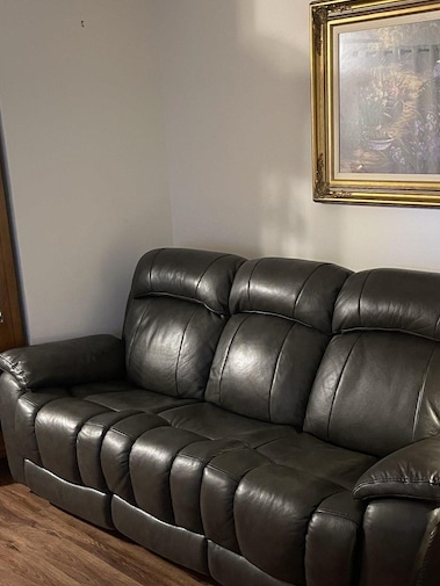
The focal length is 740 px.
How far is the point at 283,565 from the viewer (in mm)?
2245

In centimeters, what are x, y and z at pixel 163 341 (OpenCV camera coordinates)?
(-27, 23, 354)

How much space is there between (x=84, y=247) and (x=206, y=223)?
0.65 meters

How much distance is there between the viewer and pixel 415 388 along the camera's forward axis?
259 centimetres

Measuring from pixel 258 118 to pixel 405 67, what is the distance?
0.86m

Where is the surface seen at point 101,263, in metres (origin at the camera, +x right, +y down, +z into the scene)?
(-0.62, -0.15, 4.00)

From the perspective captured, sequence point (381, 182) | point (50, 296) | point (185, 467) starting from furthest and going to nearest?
1. point (50, 296)
2. point (381, 182)
3. point (185, 467)

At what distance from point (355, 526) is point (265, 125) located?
213cm

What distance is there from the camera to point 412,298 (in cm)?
271

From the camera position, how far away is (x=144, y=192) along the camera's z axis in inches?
163

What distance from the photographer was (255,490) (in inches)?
92.1

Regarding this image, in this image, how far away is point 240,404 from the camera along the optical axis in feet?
10.3

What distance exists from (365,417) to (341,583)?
0.72 metres

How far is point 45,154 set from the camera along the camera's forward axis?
374 centimetres

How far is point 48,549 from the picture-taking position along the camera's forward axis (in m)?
2.96

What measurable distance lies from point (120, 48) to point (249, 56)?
0.75 metres

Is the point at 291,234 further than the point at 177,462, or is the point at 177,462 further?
the point at 291,234

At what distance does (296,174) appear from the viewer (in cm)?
351

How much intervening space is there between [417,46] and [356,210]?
2.28 feet

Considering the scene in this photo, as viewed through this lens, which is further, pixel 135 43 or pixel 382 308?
pixel 135 43

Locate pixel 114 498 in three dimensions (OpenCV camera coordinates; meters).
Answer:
(-0.42, 0.82, 2.93)

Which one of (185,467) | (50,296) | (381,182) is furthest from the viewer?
(50,296)
